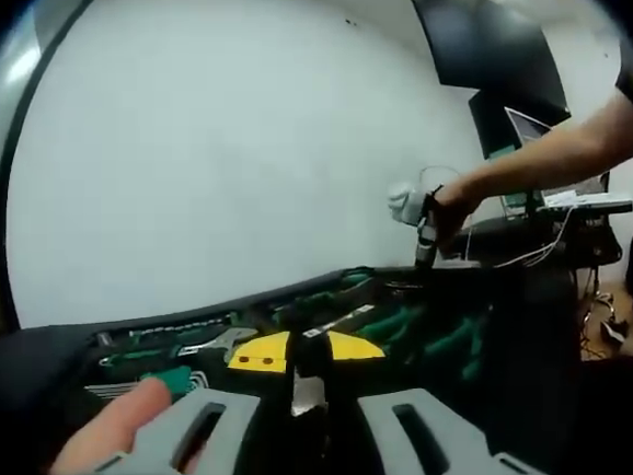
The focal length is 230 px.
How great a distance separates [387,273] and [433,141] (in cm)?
124.3

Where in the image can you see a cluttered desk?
(576,204)

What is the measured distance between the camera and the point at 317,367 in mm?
161

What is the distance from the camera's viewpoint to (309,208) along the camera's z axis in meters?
0.772

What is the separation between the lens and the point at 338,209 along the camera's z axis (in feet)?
2.746

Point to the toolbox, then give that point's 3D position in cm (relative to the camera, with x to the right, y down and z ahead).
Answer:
(400, 331), at (7.9, 9.0, 19.8)

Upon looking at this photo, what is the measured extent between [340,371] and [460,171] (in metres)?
1.846

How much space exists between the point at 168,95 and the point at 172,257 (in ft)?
1.698

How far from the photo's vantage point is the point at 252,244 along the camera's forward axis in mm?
659

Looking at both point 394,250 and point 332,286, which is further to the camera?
point 394,250

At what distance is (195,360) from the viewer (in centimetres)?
17.9

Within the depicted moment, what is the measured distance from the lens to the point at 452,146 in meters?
1.455

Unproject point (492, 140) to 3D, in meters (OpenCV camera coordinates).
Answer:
(0.873, -0.471, 0.829)

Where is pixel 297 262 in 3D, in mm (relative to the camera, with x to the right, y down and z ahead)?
(-61, 78, 733)

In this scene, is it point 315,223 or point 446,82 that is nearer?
point 446,82

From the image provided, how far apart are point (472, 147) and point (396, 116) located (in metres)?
1.219

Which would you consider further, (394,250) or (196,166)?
(394,250)

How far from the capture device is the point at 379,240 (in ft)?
3.081

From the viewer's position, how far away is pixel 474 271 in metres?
0.309
